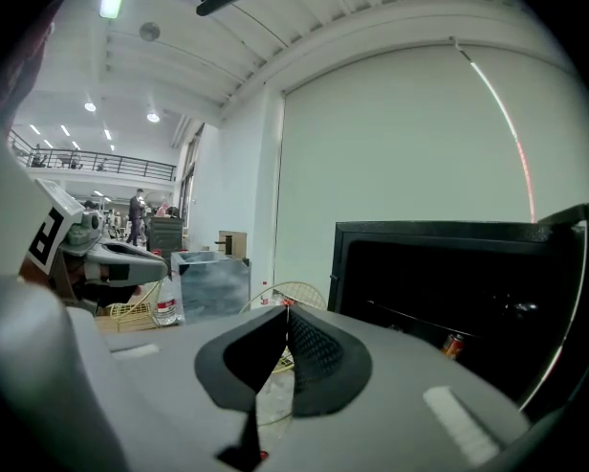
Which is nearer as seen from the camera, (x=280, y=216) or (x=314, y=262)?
(x=314, y=262)

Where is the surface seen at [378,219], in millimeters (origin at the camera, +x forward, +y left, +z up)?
(752, -473, 91)

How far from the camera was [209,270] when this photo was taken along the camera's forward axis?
0.83 m

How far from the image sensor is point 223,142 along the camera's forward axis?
1.57m

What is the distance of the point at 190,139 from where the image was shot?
415.6 centimetres

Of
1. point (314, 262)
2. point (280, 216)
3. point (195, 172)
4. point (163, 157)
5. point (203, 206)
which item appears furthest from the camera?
point (163, 157)

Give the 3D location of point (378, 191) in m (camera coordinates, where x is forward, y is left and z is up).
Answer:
(0.747, -0.481, 0.250)

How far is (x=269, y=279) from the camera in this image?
122.3 centimetres

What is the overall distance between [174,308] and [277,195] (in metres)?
1.42

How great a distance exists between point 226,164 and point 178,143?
569.3 cm

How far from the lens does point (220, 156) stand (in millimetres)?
1581

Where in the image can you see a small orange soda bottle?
(451,344)

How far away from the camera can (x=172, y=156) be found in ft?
14.21

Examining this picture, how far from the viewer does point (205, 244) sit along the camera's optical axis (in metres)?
1.78

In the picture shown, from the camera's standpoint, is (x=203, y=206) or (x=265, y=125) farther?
(x=203, y=206)

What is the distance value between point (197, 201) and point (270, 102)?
6.127 feet

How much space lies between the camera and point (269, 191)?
1185 millimetres

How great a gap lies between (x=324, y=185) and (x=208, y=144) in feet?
7.37
